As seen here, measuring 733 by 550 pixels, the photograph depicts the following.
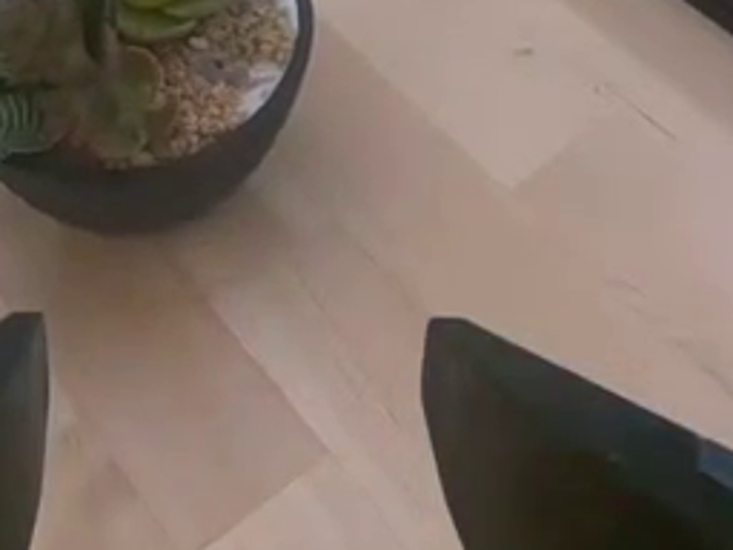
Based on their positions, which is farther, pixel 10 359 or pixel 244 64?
pixel 244 64

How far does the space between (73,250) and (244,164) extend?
0.060 metres

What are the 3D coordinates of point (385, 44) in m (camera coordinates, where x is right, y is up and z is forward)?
(0.005, 0.075, 0.309)

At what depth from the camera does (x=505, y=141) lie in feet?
0.972

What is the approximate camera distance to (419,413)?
0.826 ft

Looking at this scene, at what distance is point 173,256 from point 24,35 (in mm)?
98

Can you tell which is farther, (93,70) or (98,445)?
(98,445)

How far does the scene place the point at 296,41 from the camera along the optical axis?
9.20 inches

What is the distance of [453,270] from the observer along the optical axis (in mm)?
273

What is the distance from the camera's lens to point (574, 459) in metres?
0.081

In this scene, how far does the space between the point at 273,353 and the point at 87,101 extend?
3.57 inches

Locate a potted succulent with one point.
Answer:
(124, 35)

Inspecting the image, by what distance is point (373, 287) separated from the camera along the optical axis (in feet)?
0.877

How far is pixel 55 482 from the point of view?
8.97 inches

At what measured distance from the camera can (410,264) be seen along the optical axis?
0.893 ft

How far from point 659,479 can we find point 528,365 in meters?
0.025

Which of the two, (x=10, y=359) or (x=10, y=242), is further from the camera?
(x=10, y=242)

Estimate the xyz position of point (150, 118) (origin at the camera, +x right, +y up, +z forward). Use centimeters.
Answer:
(-5.0, 3.6, 21.0)
